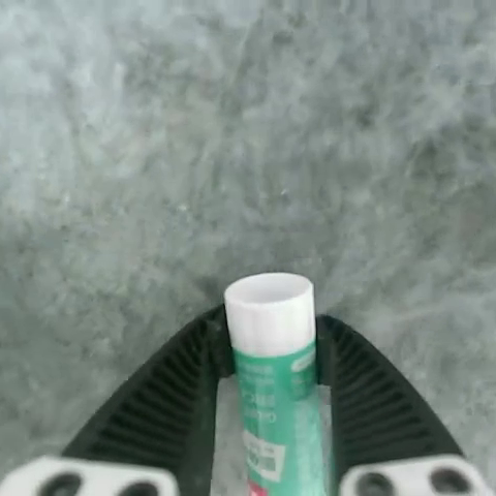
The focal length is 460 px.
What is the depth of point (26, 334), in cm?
12.3
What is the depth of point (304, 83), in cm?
10.5
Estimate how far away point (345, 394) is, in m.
0.098
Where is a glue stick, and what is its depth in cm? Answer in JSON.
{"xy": [269, 307], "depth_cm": 10.4}
